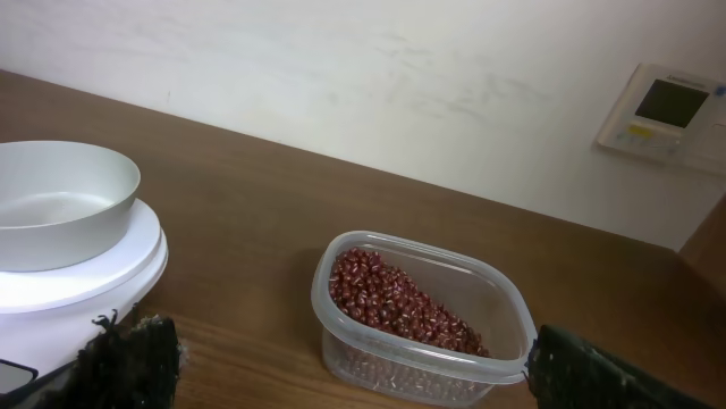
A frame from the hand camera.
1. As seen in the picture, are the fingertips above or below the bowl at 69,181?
The fingertips appear below the bowl at 69,181 in the picture.
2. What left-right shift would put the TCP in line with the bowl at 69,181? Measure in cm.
Best guess: 24.6 centimetres left.
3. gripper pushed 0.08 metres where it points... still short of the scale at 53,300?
Yes.
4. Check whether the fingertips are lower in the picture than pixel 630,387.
No.
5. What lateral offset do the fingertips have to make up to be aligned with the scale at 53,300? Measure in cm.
Best guess: 19.7 centimetres left.
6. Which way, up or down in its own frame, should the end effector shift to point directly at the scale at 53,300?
It's down.
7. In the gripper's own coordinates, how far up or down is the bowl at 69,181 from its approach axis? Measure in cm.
Move 3.9 centimetres down.
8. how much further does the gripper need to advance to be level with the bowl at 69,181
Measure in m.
Approx. 0.213 metres.
